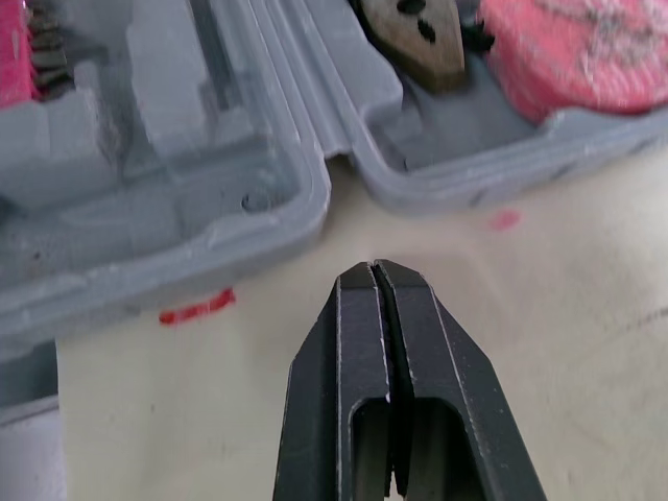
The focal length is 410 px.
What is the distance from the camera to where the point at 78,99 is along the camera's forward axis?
11.1cm

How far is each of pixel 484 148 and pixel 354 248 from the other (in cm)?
4.9

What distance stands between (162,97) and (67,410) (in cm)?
8.6

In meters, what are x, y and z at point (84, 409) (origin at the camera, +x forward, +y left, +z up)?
(0.103, 0.064, -0.041)

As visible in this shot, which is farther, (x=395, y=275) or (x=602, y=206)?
(x=602, y=206)

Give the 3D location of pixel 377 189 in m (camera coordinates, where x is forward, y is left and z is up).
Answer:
(0.102, -0.010, 0.015)

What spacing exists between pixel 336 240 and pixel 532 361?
0.06 metres

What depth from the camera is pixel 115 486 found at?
0.316 feet

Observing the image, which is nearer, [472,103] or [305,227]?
[305,227]

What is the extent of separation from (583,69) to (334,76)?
0.218 ft

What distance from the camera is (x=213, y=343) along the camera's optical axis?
0.353ft

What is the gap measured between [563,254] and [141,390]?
11.9 cm

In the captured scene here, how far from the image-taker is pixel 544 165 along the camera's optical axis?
99 millimetres

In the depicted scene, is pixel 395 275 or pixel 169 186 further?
pixel 169 186

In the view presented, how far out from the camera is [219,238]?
9.1 cm

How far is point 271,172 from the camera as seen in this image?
0.12 m

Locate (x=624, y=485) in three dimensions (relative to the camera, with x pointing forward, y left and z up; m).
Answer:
(0.095, -0.068, -0.056)

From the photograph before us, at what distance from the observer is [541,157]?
9.9cm

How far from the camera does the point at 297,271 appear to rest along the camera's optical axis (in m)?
0.11

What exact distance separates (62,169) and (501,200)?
4.70 inches

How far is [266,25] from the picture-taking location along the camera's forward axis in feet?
0.38
